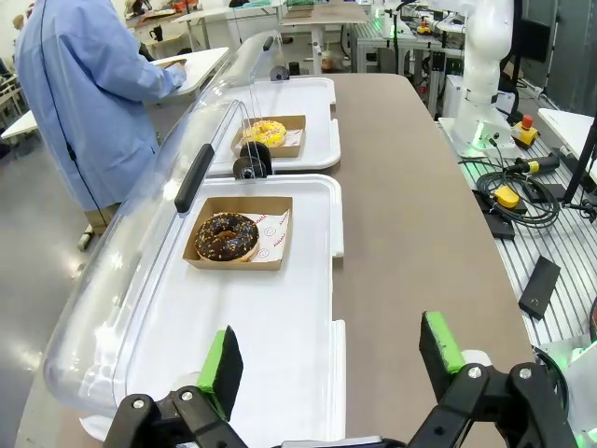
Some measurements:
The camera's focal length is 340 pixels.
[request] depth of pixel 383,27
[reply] 2250 mm
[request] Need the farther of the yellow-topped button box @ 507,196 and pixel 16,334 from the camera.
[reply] pixel 16,334
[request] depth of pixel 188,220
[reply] 536 mm
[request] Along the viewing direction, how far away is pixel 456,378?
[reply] 90 mm
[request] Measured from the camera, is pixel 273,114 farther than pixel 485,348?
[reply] yes
